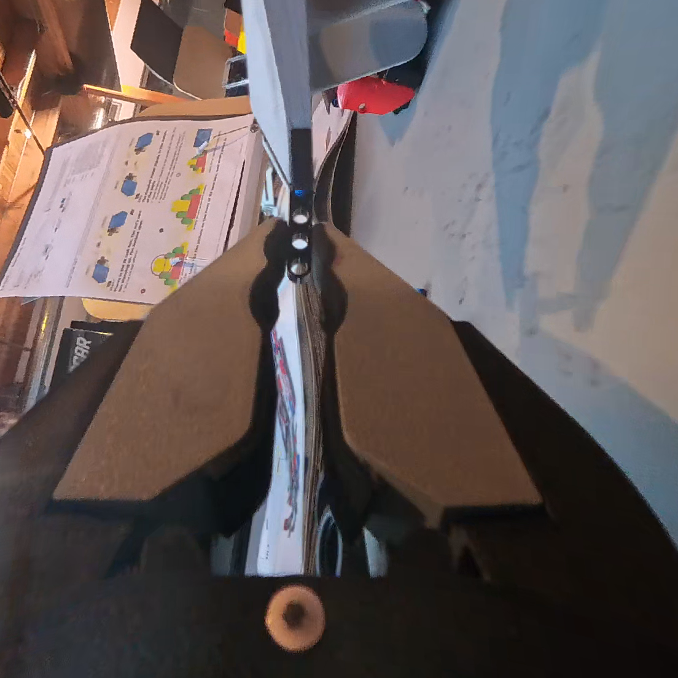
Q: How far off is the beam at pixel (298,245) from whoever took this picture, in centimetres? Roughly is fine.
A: 13 centimetres
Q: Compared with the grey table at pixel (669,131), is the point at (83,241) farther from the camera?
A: yes
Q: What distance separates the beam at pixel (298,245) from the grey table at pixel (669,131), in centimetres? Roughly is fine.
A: 10 centimetres
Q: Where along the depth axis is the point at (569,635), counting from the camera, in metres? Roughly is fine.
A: 0.06 metres
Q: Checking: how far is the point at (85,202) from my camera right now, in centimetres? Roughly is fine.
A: 69 centimetres
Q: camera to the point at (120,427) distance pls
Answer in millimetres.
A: 74 millimetres
